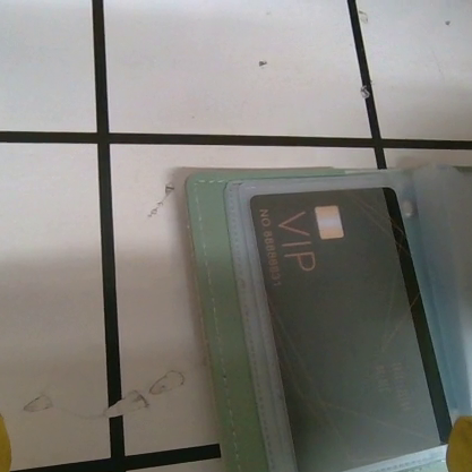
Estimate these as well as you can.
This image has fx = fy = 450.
From the end effector fingertips to the sage-green folding card holder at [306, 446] it is 4.6 centimetres.
From the end effector fingertips to the black credit card it is 6.6 centimetres.
